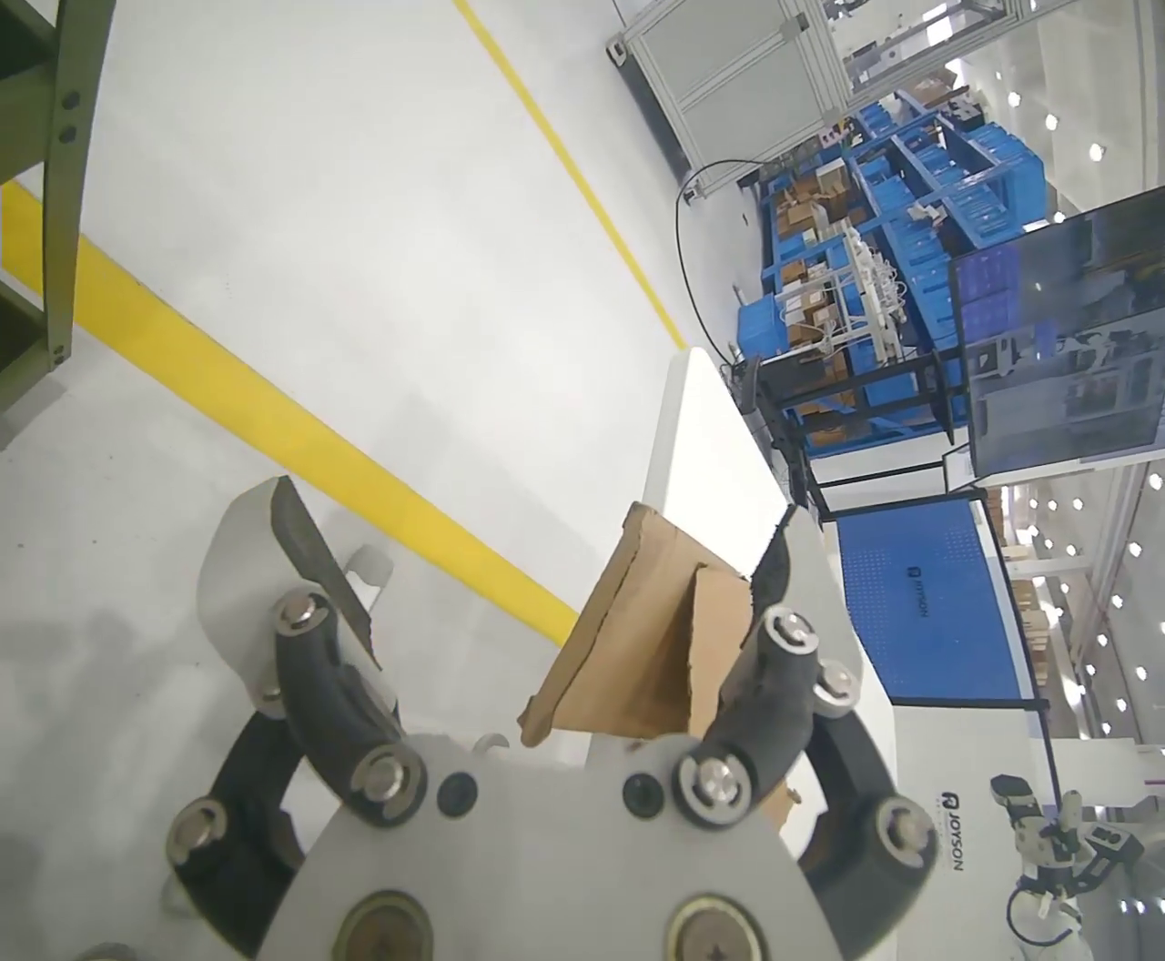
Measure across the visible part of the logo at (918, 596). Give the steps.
Actual span ≈ 36.5 cm
Endpoints: (913, 566), (923, 617)
Span in pixels = √((923 - 913)² + (617 - 566)²) = 52 px
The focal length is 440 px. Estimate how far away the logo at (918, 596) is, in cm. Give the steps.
Distance from the camera = focal length · actual span / span in pixels = 440 · 36.5 / 52 = 308.8 cm
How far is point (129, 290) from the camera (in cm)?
52.8
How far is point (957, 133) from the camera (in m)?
3.480
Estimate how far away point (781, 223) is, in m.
4.433
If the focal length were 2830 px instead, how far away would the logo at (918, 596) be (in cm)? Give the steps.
Distance from the camera = focal length · actual span / span in pixels = 2830 · 36.5 / 52 = 1986.4 cm
